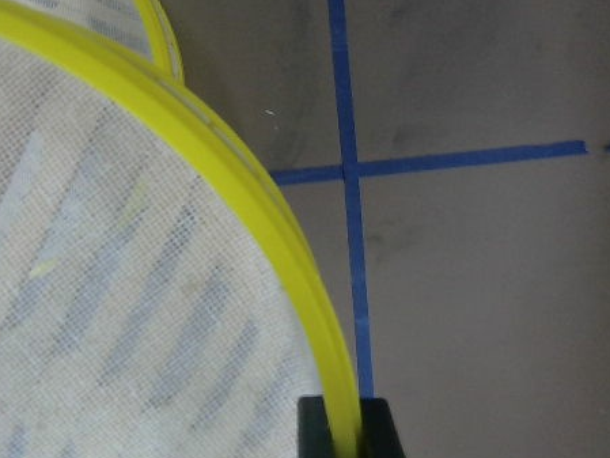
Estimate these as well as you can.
Please determine whether the spot at [468, 295] is closer to the camera than the spot at [193, 224]. Answer in JSON.
Answer:
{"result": false}
whats closer to the camera the spot at [294, 241] or the spot at [341, 148]
Answer in JSON.
Answer:
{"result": "spot at [294, 241]"}
How far does the camera sit from the spot at [540, 151] (cm)? Round it. Answer in JSON.
Answer:
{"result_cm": 40}
If I drew a straight line from the spot at [294, 241] to the spot at [468, 295], how long would it be (cm)? Round it. Answer in JSON.
Answer:
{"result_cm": 32}
Could you figure out which of the spot at [55, 117] and the spot at [401, 368] is farther away? Answer in JSON.
Answer:
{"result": "spot at [401, 368]"}
dist the spot at [401, 368] to the spot at [341, 148] (cm)? Round it. Answer in JSON.
Answer:
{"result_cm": 16}
need distance the spot at [55, 117] to the spot at [540, 151]
In cm, please. Round it. Answer in JSON.
Answer:
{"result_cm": 33}
